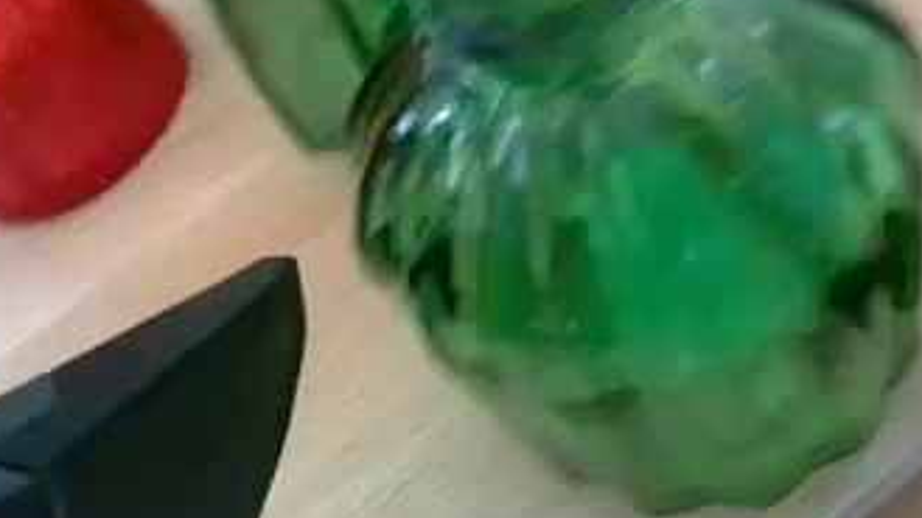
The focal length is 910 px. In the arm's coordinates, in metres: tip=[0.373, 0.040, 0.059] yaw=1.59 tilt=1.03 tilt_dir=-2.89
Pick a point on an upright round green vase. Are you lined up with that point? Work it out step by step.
Upright round green vase: pixel (626, 189)
Where the gripper would land if lowered straight down: (627, 312)
Offset right in the image ≈ 0.007 m
Offset up in the image ≈ 0.000 m
Image right, in the arm's axes = (cos(yaw), sin(yaw)) = (cos(1.59), sin(1.59)) = (-0.019, 1.000)
Image up, in the arm's axes = (-sin(yaw), cos(yaw)) = (-1.000, -0.019)
Move = offset right × image right + offset up × image up = 0.007 × (-0.019, 1.000) + 0.000 × (-1.000, -0.019) = (0.000, 0.007) m
Target = tip + move = (0.373, 0.040) + (0.000, 0.007) = (0.373, 0.047) m
Distance to move = √(0.000² + 0.007²) = 0.007 m
Lined up (within 0.02 m)? 0.007 < 0.02, so yes
